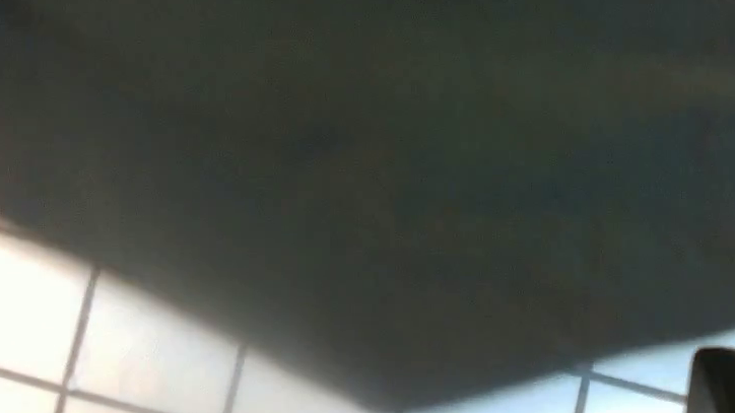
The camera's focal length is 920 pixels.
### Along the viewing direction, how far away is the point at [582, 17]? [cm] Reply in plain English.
Relative to the camera, the point at [582, 17] sits at a depth of 25.6 cm.

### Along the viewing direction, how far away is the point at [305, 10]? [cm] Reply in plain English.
Relative to the camera, the point at [305, 10] sits at a depth of 27.2 cm.

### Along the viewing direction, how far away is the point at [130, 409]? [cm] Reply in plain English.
Relative to the camera, the point at [130, 409] sits at a depth of 27.8 cm.

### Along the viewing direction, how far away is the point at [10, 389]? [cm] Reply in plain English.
Relative to the camera, the point at [10, 389] sits at a depth of 28.7 cm.

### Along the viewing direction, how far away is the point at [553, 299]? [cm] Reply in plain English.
Relative to the camera, the point at [553, 299] sits at a depth of 25.3 cm.

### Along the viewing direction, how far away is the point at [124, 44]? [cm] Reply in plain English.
Relative to the camera, the point at [124, 44] sits at a depth of 28.3 cm.

